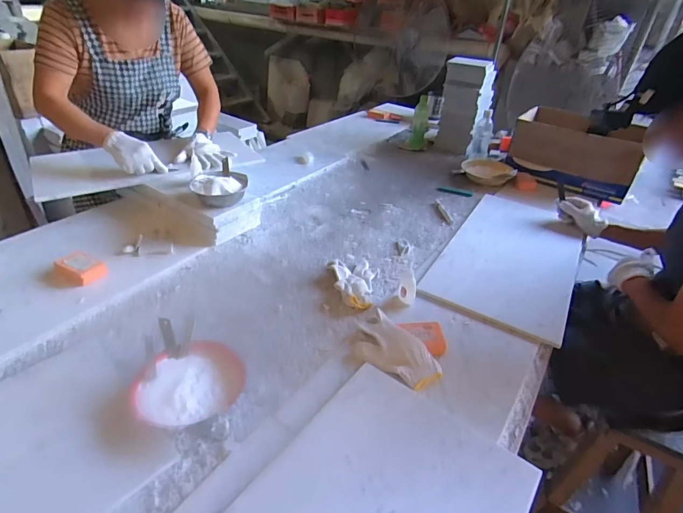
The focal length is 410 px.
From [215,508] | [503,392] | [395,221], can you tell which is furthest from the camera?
[395,221]

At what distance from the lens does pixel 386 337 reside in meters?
0.729

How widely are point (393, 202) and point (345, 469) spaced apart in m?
0.868

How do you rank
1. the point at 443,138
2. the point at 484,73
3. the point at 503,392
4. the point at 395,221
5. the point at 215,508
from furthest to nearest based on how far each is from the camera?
the point at 443,138, the point at 484,73, the point at 395,221, the point at 503,392, the point at 215,508

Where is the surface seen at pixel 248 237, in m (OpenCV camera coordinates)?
(-0.242, -0.050, 1.059)

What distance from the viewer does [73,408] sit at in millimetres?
624

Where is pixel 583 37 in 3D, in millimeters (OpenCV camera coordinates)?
(1340, -1214, 2248)

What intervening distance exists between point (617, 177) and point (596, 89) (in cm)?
65.0

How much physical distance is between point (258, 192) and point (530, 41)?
84.16 inches

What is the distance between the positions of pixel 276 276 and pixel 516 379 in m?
0.538

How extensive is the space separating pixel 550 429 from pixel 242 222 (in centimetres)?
102.7

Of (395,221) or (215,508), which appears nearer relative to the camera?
(215,508)

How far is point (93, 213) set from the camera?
109.2cm

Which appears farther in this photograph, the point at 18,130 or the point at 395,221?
the point at 18,130

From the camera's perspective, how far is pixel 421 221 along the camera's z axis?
1.179m

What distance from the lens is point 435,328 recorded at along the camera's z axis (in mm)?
761

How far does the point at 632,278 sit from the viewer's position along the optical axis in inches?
35.47

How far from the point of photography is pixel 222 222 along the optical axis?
0.993m

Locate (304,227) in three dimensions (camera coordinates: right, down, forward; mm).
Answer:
(-101, -80, 1123)

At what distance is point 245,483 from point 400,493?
0.688 ft

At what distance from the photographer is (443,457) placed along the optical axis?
1.923 ft

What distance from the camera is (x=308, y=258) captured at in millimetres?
996

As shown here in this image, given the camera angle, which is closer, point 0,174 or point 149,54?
point 149,54
